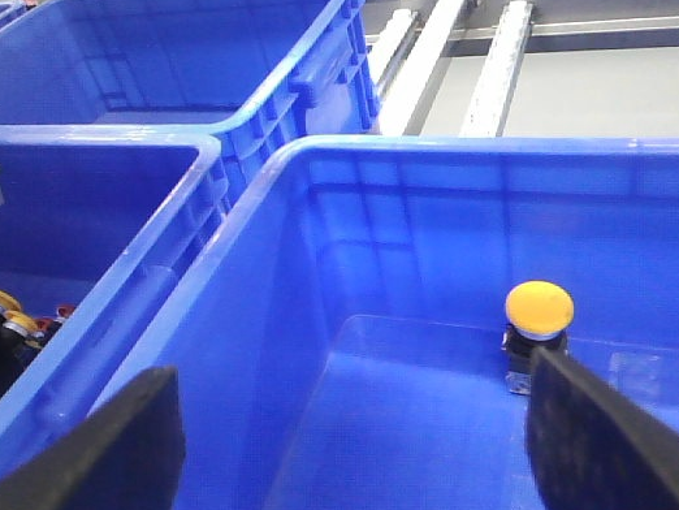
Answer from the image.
In this picture, how far from the camera is the spot at pixel (232, 463)? In cm, please. Answer in a sentence.
Answer: By my estimate, the spot at pixel (232, 463) is 33.9 cm from the camera.
I'm trying to figure out if the spot at pixel (221, 401) or the spot at pixel (514, 256) is closer to the camera. Which? Answer in a sentence.
Answer: When the spot at pixel (221, 401) and the spot at pixel (514, 256) are compared by distance to the camera, the closer is the spot at pixel (221, 401).
How far from the camera would you say the spot at pixel (288, 180) is? In cm, please. Answer in a sentence.
Answer: The spot at pixel (288, 180) lies at roughly 37.5 cm from the camera.
The spot at pixel (221, 401) is how far from the spot at pixel (288, 180)? In cm, please. Answer in a sentence.
Answer: The 3D distance between the spot at pixel (288, 180) and the spot at pixel (221, 401) comes to 13.1 cm.
Find the distance between the spot at pixel (522, 216) and the camera. In cm, please. Answer in a sentence.
Answer: Seen from the camera, the spot at pixel (522, 216) lies at a depth of 36.1 cm.
What distance is the spot at pixel (414, 485) from the camera at? In cm, please. Answer in a sentence.
Answer: The estimated depth of the spot at pixel (414, 485) from the camera is 37.0 cm.
